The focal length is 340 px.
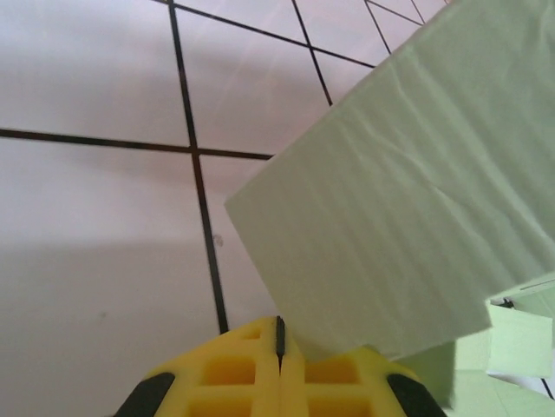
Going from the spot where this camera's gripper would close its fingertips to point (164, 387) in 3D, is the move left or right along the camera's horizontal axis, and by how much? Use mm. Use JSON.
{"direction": "left", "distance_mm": 21}

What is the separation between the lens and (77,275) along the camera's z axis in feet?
0.371

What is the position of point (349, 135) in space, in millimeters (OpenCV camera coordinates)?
(14, -14, 63)

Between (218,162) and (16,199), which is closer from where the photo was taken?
(16,199)

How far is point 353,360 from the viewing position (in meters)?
0.069

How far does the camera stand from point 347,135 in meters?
0.063

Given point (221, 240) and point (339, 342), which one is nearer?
point (339, 342)

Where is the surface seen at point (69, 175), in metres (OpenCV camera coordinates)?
(-0.076, -0.013, 0.126)

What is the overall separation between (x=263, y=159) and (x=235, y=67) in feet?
0.204

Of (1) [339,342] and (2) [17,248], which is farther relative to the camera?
(2) [17,248]

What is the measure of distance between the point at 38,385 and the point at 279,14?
253mm

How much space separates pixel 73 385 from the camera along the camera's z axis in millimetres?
100

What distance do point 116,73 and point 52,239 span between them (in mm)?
83

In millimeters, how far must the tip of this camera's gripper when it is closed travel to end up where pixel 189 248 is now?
59

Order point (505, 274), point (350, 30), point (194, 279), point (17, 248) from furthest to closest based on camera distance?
point (350, 30) > point (194, 279) > point (17, 248) > point (505, 274)

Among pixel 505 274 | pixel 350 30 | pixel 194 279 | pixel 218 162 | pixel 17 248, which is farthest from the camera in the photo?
pixel 350 30

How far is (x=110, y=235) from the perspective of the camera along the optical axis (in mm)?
124

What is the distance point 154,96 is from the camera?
16.1cm

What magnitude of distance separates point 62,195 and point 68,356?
55 mm

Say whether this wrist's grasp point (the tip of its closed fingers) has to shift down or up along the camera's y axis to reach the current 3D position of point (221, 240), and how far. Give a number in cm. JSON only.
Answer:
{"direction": "up", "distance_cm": 2.2}

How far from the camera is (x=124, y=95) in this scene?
0.153 metres

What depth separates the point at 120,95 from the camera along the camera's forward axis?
152mm

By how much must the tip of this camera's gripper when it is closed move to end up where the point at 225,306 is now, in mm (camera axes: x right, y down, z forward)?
(-21, 3, 39)

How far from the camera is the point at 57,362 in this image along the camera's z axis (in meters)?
0.101

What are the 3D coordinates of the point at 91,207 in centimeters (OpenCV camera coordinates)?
(-6.8, -0.1, 12.5)

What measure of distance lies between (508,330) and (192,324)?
0.596 feet
